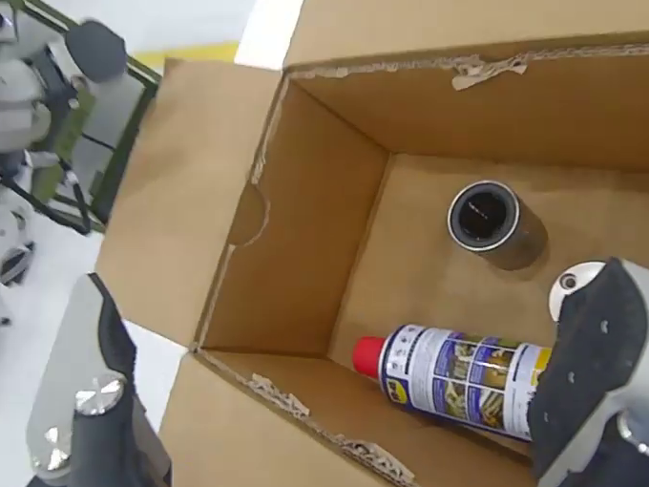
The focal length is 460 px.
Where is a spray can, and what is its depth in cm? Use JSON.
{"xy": [477, 381], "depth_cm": 29.9}
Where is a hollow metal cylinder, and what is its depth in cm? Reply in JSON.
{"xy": [490, 220], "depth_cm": 33.2}
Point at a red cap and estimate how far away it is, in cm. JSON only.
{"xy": [366, 353], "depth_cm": 37.3}
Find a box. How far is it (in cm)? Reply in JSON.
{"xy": [587, 24], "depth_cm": 20.9}
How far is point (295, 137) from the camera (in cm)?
36.7
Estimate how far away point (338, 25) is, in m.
0.316
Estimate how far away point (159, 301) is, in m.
0.358
